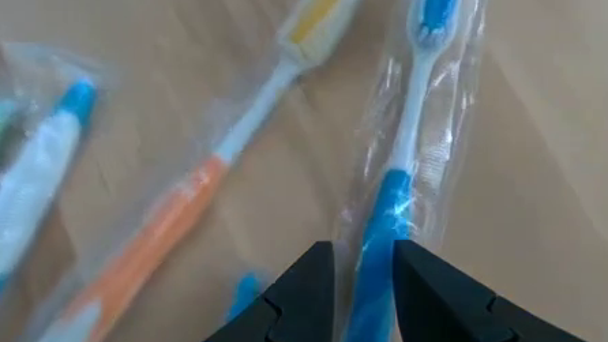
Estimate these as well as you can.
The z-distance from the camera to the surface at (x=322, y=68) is 12.7 centimetres.
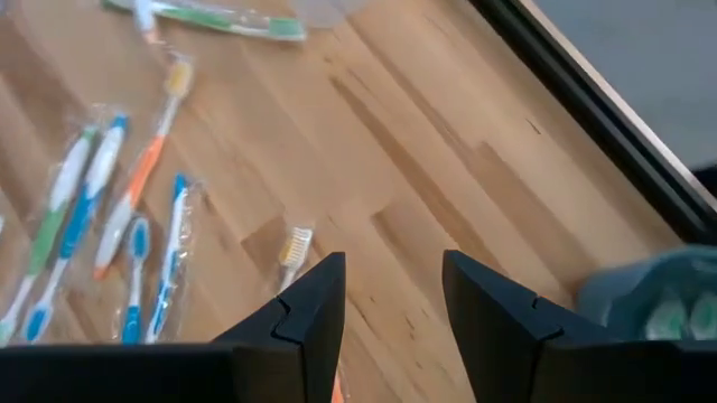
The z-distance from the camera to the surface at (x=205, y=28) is 30.6 centimetres.
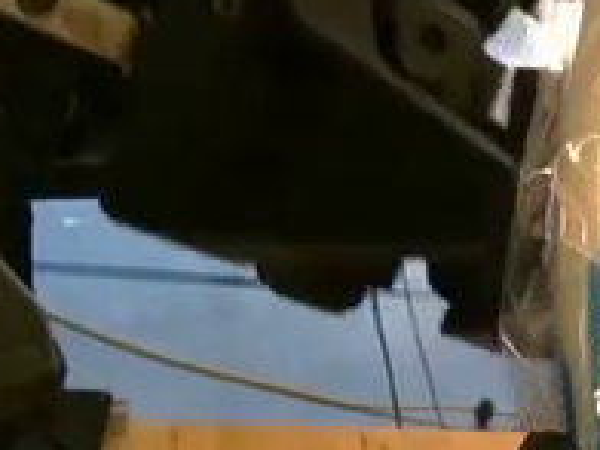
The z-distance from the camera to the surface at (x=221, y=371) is 253.6 centimetres.
